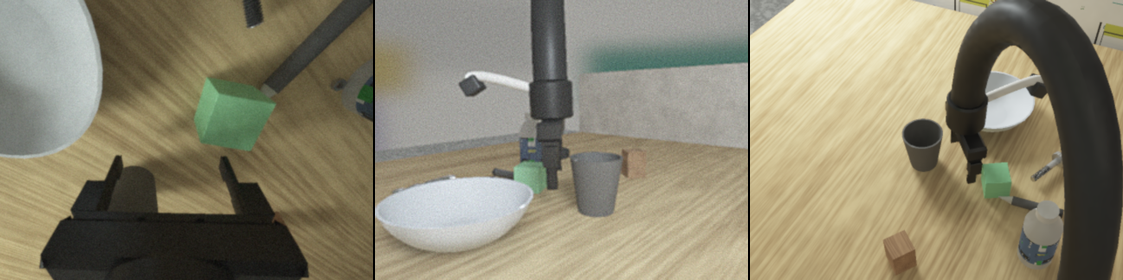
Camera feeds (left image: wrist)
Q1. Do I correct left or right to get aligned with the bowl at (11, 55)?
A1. Left

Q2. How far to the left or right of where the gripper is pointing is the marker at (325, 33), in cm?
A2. Right 10.8 centimetres

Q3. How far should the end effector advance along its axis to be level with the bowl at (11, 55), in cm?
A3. 2.3 centimetres

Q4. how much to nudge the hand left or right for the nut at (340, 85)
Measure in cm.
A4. Right 15.0 centimetres

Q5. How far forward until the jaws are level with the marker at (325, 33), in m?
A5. 0.016 metres

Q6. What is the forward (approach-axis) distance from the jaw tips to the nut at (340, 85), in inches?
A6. 1.2 inches

